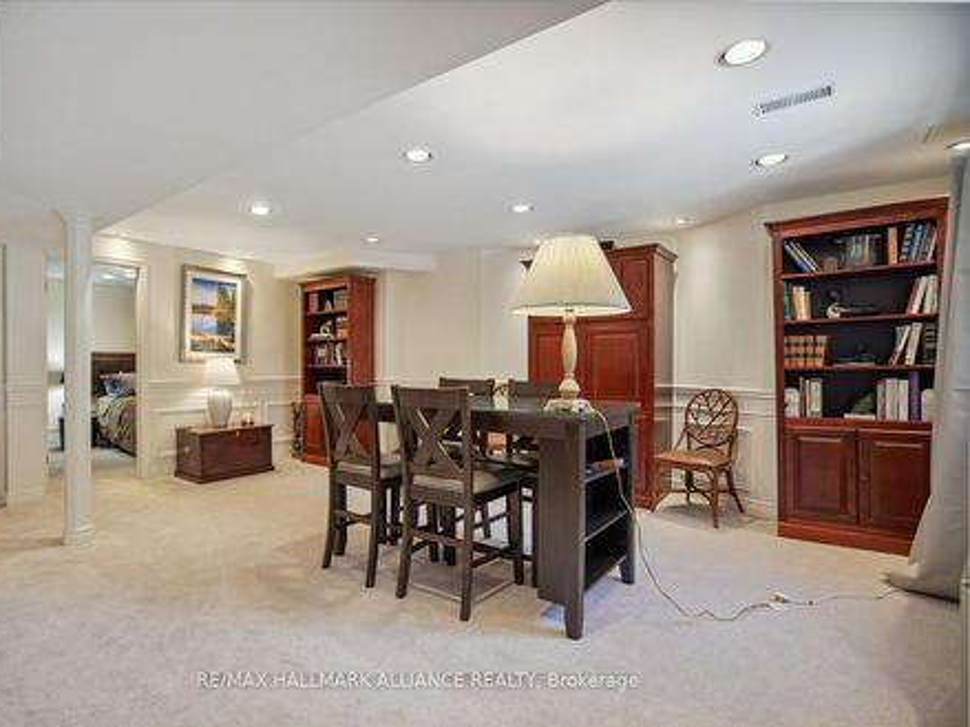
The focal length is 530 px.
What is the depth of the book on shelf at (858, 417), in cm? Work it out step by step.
Opposite edges: (843, 416), (876, 417)
True size ≈ 19.8 cm
Size in pixels = √((876 − 843)² + (417 − 416)²) = 33 px
Depth = focal length × true size ÷ size in pixels = 530 × 19.8 ÷ 33 = 318.0 cm
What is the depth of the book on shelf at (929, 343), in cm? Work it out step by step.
Opposite edges: (931, 322), (927, 365)
True size ≈ 24.6 cm
Size in pixels = √((931 − 927)² + (365 − 322)²) = 43 px
Depth = focal length × true size ÷ size in pixels = 530 × 24.6 ÷ 43 = 303.2 cm
